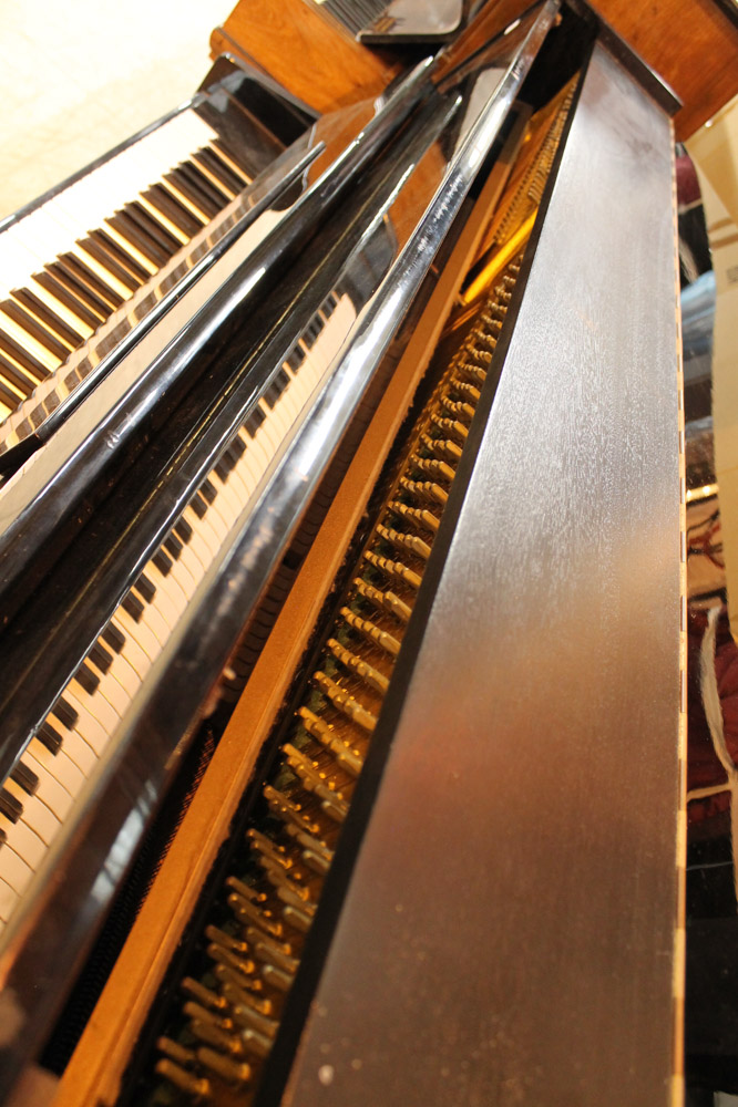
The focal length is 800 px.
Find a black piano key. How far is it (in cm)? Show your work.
Location: (48, 317)
Edge pixels: (14, 288), (81, 344)
Size in the image = sqrt((81 - 14)^2 + (344 - 288)^2) = 87 px
Real size ≈ 8.5 cm
Distance from the camera = focal length * real size / size in the image = 800 * 8.5 / 87 = 78.2 cm
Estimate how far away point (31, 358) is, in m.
0.746
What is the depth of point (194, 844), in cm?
53.7
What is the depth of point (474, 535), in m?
0.512
